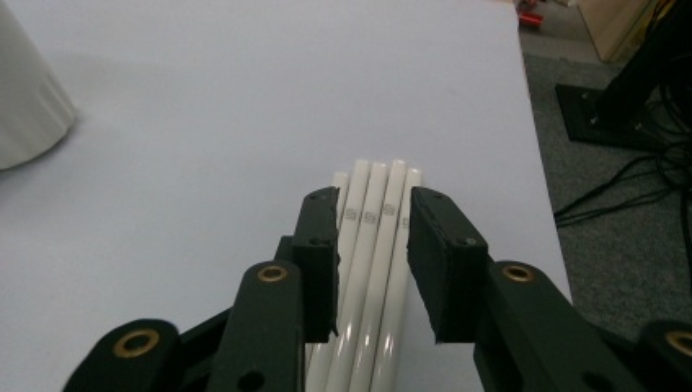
Operator: In the actual world, the chopsticks seen at (376, 209) is how far from point (35, 190), in millimeters? Answer in JSON.
Robot: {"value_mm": 155}
Operator: Check which of point (519, 180) and point (614, 278) is farther from the camera. Answer in JSON.
Robot: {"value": "point (614, 278)"}
Operator: Which sits in front relative to the camera, the chopsticks seen at (376, 209) or point (337, 28)? Answer in JSON.
Robot: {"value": "chopsticks seen at (376, 209)"}
Operator: How far from the camera would you say point (366, 267) is, in millimeters? Answer in JSON.
Robot: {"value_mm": 135}
